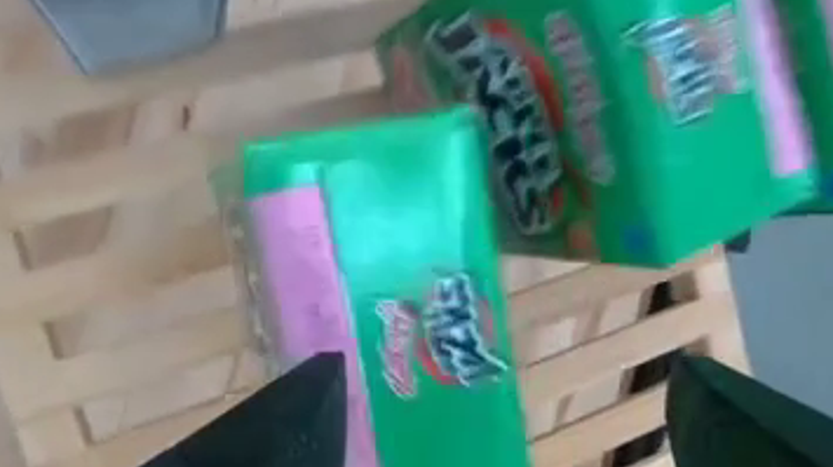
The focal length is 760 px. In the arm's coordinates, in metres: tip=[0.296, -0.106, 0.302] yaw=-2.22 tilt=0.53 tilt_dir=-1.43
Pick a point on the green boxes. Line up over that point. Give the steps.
Green boxes: pixel (430, 390)
Spot straight below the gripper: (433, 361)
Gap right in the image ≈ 0.000 m
Gap up in the image ≈ -0.005 m
Image right, in the arm's axes = (cos(yaw), sin(yaw)) = (cos(-2.22), sin(-2.22)) = (-0.605, -0.797)
Image up, in the arm's axes = (-sin(yaw), cos(yaw)) = (0.797, -0.605)
Move = gap right × image right + gap up × image up = 0.000 × (-0.605, -0.797) + (-0.005) × (0.797, -0.605) = (-0.004, 0.003) m
Target = tip + move = (0.296, -0.106) + (-0.004, 0.003) = (0.292, -0.103) m
Length of the move = √((-0.004)² + 0.003²) = 0.005 m
Lined up already (within 0.02 m)? 0.005 < 0.02, so yes
